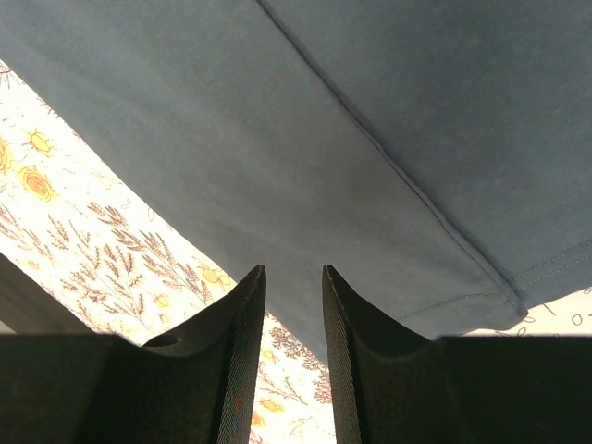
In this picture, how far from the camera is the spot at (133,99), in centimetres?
~18.9 cm

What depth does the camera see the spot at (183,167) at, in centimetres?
~20.3 cm

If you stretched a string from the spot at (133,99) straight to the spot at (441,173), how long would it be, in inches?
~6.2 in

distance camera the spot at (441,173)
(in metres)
~0.159 m

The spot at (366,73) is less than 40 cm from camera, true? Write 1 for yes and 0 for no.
1

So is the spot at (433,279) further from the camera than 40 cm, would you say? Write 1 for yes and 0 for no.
0

